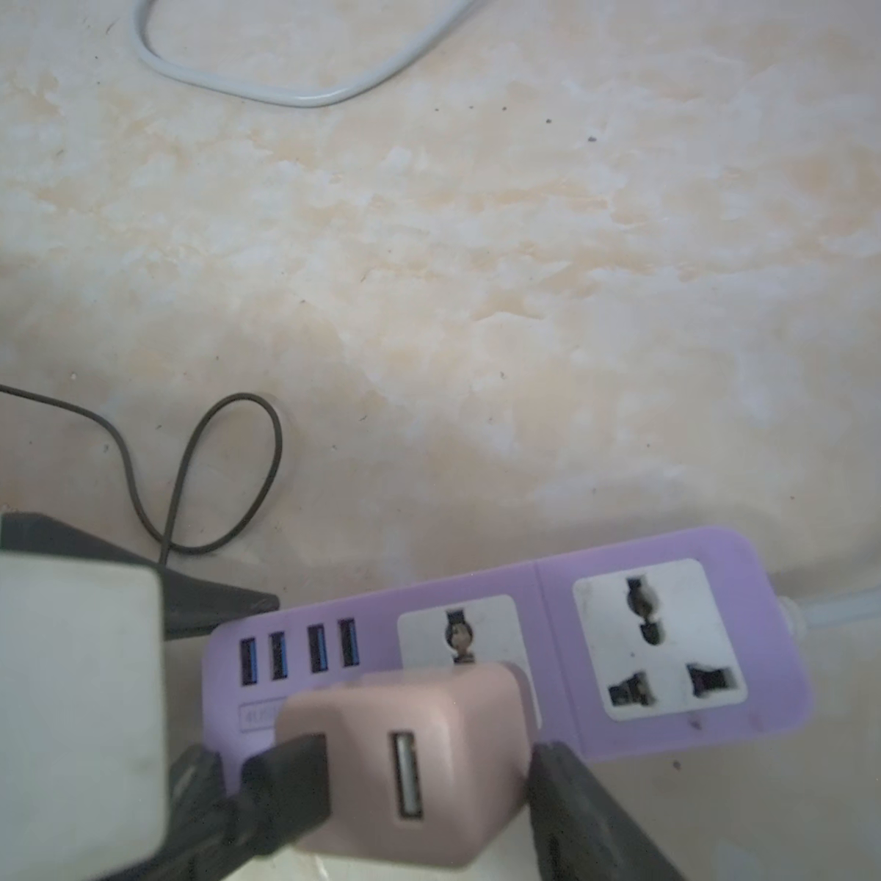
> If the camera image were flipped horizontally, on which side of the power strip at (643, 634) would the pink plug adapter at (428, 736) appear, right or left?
right
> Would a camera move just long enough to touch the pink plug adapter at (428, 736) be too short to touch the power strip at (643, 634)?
yes
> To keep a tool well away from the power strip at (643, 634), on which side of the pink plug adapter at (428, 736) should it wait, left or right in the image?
left
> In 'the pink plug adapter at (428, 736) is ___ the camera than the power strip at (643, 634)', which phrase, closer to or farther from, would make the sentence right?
closer to
